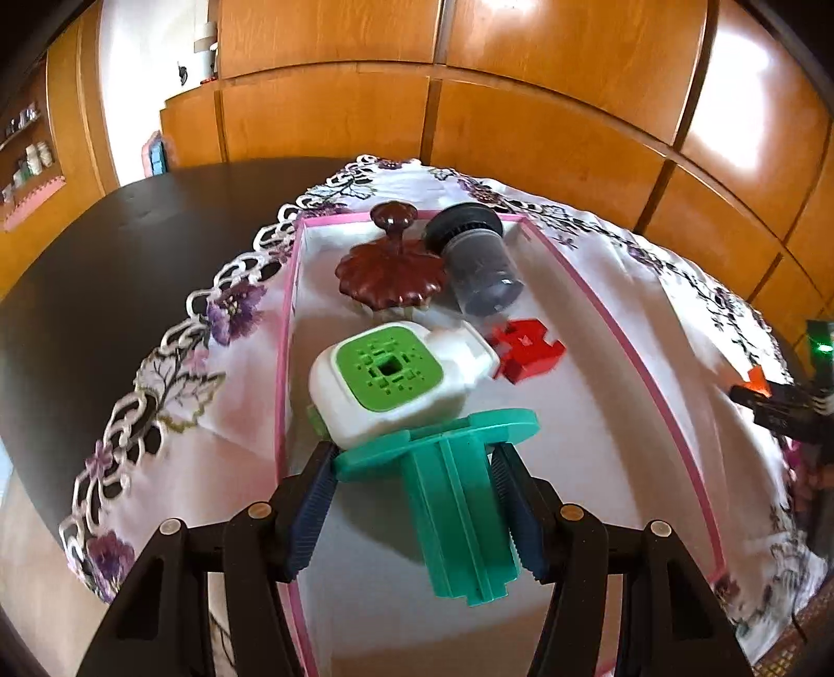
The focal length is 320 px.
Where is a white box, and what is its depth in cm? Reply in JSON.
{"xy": [389, 383], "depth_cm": 11.3}
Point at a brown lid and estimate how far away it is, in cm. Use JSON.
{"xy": [391, 271], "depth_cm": 16.9}
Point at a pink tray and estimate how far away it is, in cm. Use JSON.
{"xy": [633, 360], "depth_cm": 15.5}
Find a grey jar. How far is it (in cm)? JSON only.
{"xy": [476, 261], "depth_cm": 17.5}
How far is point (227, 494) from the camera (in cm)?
11.8
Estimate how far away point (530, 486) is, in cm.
8.6
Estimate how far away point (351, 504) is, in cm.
12.2
